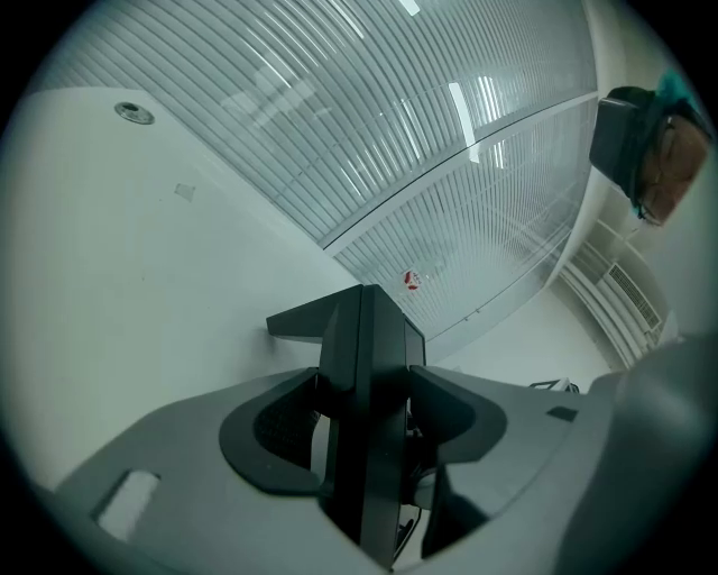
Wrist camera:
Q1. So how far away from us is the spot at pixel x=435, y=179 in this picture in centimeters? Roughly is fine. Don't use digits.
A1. thirty-five centimetres

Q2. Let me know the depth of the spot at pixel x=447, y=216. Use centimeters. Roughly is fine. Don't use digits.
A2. forty-nine centimetres

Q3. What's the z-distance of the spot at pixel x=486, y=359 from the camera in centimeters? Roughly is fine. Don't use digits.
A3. one hundred seventy-two centimetres

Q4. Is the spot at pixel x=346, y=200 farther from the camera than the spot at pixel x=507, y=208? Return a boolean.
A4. false

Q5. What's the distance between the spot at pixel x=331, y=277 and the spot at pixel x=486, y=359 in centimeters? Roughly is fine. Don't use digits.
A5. two hundred thirty centimetres

